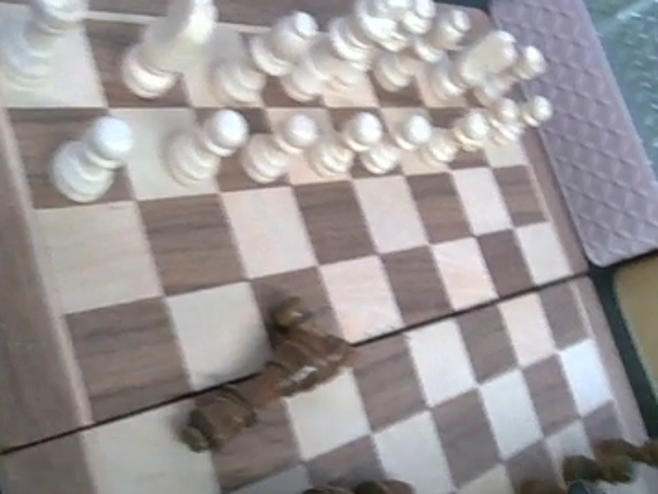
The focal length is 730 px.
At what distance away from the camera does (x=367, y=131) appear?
0.246m

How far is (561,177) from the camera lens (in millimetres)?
422

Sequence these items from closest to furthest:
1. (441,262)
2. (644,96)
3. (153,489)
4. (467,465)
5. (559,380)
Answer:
(153,489) → (467,465) → (441,262) → (559,380) → (644,96)

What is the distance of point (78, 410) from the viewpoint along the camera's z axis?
0.577 feet

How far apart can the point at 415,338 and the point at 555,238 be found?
12.2 cm

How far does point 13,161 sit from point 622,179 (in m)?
0.319

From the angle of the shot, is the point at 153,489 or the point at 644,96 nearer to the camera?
the point at 153,489

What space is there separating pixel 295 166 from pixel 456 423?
0.360 feet

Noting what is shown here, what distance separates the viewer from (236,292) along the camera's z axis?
22.0 centimetres

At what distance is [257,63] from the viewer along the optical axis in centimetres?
22.7

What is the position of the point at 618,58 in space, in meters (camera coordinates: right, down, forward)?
(0.208, -0.136, 0.540)

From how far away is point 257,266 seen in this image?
0.750 feet

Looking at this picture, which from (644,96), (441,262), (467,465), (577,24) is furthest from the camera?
(644,96)

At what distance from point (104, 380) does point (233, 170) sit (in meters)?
0.084

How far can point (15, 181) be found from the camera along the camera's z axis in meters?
0.186

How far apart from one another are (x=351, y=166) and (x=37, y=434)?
151mm

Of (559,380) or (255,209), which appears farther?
(559,380)

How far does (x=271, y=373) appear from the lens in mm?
204

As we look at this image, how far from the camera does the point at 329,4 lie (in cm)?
29.8

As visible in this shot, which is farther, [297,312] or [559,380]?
[559,380]

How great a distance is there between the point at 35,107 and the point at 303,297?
0.327 ft

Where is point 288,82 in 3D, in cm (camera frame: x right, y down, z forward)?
(-1.5, -5.9, 26.2)

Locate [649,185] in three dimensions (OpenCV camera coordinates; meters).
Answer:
(0.166, -0.032, 0.387)
